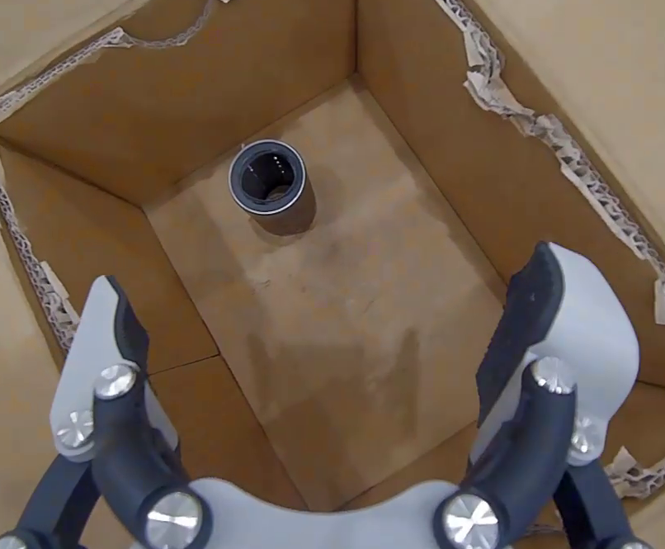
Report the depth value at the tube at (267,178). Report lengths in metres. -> About 0.283 metres.
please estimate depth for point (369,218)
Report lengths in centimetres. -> About 31.2 centimetres.
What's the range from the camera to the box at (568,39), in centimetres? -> About 15.1 centimetres.
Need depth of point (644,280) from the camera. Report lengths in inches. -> About 6.2 inches.
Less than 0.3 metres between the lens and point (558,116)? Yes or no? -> Yes.
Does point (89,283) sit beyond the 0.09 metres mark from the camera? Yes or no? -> Yes.
